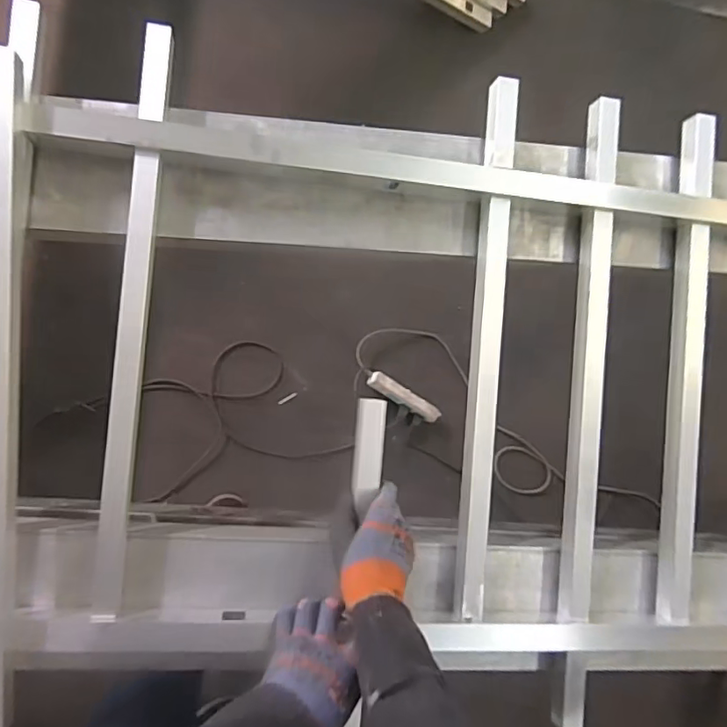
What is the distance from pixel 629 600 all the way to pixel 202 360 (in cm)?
91.6

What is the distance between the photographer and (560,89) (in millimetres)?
1072

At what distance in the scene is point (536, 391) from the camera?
4.270ft

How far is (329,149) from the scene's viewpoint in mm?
635

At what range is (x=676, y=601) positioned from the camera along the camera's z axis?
0.692 metres

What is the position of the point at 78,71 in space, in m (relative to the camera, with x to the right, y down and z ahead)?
(-0.657, -0.672, 1.207)

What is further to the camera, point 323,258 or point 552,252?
point 323,258

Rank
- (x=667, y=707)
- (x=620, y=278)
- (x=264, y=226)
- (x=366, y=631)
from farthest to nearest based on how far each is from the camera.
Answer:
(x=667, y=707) > (x=620, y=278) > (x=264, y=226) > (x=366, y=631)

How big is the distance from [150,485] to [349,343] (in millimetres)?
543

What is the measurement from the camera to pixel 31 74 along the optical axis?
552mm

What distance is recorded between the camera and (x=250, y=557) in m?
0.639

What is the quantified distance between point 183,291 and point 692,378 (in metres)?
0.955

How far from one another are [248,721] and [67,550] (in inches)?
11.00

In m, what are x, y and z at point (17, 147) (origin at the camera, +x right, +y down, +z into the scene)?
(-0.349, -0.218, 0.524)

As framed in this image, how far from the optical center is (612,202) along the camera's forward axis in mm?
680

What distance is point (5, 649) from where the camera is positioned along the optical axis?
50.3 centimetres

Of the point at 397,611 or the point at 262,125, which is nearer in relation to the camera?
the point at 397,611

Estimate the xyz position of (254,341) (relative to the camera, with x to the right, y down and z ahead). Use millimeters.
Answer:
(-253, -49, 1228)

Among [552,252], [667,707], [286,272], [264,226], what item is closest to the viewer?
[264,226]

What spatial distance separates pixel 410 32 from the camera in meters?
1.298

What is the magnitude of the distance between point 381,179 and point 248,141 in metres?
0.161

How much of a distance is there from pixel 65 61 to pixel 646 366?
53.40 inches

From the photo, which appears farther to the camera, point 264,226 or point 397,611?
point 264,226
